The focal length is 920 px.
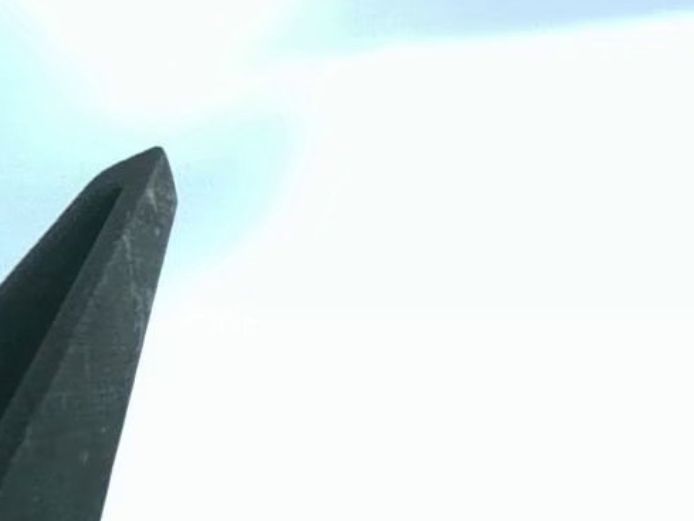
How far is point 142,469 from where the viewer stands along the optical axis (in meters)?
0.32

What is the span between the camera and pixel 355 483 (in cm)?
30.8

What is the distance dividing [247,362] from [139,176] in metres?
0.20

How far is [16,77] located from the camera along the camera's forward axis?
333 mm

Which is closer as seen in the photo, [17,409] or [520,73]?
[17,409]

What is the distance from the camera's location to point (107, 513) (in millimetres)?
319

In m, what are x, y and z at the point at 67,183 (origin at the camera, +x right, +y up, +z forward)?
(-0.096, 0.027, 0.328)

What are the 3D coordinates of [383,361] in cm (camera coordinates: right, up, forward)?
(1.3, -3.3, 30.9)

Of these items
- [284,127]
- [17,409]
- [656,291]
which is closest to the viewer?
[17,409]

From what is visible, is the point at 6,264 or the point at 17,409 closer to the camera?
the point at 17,409

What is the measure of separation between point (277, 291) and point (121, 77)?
0.09 m

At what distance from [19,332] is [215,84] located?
0.791 ft

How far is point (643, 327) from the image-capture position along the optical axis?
299mm

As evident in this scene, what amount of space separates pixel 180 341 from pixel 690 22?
0.21m

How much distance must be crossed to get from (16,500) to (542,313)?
24.2 cm

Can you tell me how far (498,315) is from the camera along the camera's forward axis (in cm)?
30.5

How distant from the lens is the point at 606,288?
0.30 meters

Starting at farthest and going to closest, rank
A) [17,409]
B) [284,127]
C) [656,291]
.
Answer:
[284,127]
[656,291]
[17,409]

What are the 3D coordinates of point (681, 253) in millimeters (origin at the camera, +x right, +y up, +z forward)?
(113, 2, 298)

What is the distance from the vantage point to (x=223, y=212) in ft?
1.05

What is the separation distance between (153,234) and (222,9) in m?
0.22

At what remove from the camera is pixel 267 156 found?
0.32 meters

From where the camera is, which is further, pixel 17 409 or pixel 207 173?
pixel 207 173
